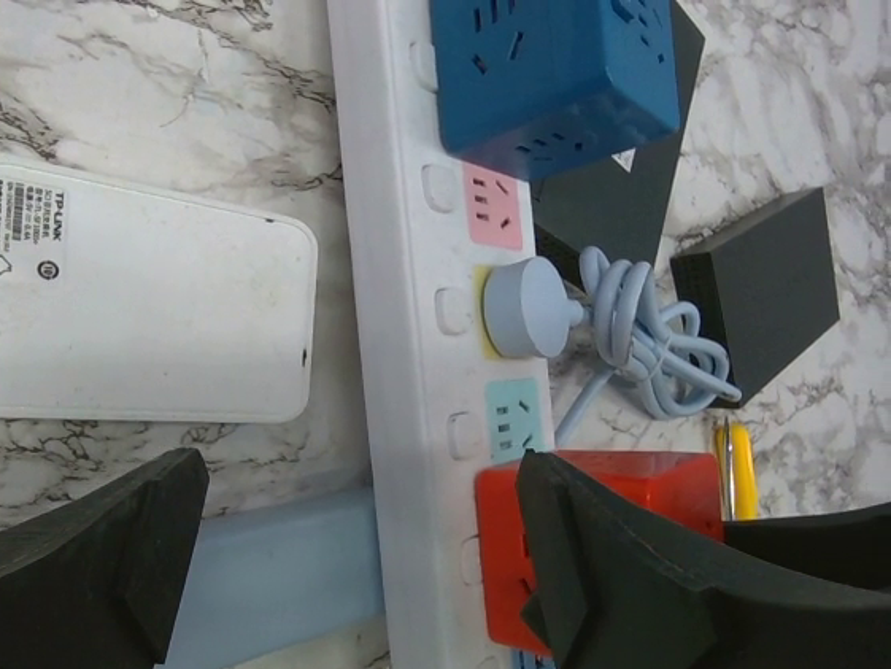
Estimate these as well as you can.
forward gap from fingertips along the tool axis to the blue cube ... 4 in
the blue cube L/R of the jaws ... Right
